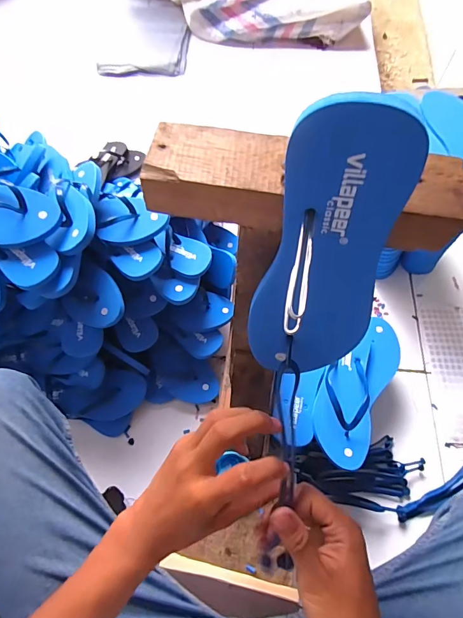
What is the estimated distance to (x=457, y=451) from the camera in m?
0.70

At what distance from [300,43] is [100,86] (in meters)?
0.64

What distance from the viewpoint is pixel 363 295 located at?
0.29 m

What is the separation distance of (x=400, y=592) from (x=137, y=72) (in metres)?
1.34

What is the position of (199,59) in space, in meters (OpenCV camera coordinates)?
(-0.102, -0.779, 1.173)

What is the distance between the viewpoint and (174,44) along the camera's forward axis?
1152 millimetres

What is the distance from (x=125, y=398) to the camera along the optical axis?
716mm

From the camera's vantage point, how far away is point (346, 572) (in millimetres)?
294

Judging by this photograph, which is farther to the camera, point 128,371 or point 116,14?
point 116,14

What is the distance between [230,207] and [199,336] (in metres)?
0.48

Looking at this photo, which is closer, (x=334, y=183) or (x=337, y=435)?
(x=334, y=183)

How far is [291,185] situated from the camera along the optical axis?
0.23 metres

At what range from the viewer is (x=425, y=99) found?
0.69m

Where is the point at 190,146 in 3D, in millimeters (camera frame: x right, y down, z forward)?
(-29, -114, 266)

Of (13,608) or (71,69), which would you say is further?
(71,69)

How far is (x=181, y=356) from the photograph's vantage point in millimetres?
730

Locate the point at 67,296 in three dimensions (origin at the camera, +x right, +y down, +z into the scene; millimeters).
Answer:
(-270, -20, 625)

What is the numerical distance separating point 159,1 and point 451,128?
1152 millimetres

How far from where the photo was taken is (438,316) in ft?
2.69

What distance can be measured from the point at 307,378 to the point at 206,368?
0.19 metres

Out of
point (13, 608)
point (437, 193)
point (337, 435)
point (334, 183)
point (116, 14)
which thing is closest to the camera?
point (334, 183)

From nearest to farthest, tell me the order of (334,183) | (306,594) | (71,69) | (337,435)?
(334,183) → (306,594) → (337,435) → (71,69)
